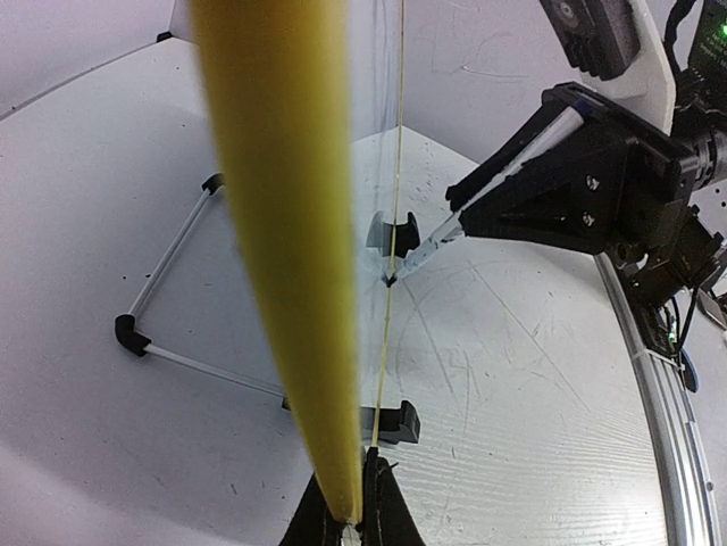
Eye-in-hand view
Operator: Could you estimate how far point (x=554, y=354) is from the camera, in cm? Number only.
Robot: 30.9
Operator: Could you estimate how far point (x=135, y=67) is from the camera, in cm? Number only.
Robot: 35.4
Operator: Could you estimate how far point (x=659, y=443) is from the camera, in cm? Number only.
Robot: 28.1
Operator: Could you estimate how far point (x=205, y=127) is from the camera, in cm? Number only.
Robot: 32.3
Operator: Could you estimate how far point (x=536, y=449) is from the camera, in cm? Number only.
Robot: 23.4
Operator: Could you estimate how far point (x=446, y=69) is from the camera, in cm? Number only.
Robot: 45.2
